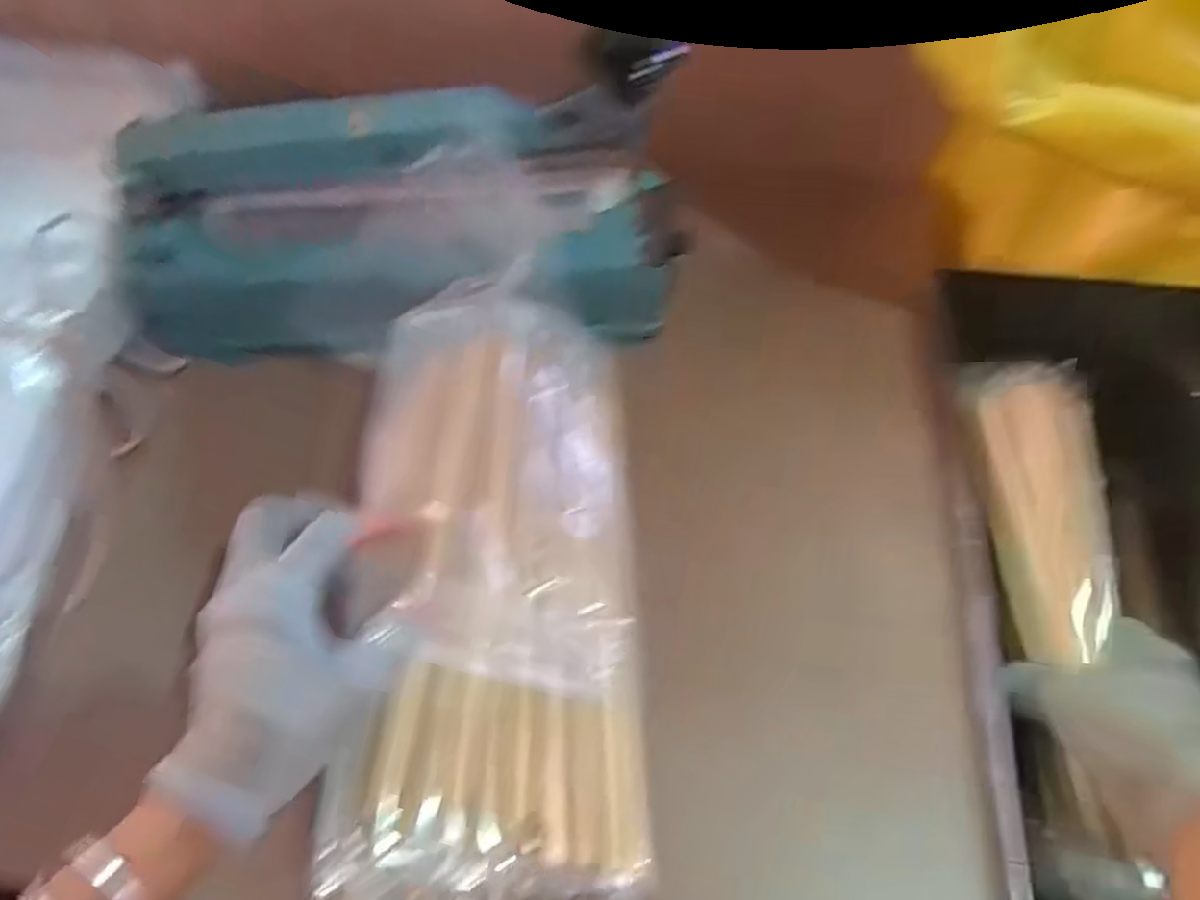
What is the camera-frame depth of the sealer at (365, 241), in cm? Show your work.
Edges: (118, 245), (672, 215)
Actual span across the view ≈ 30.4 cm
Apparent span = √((672 - 118)² + (245 - 215)²) = 555 px
Focal length ≈ 760 px
Depth = focal length × actual span / apparent span = 760 × 30.4 / 555 = 41.6 cm
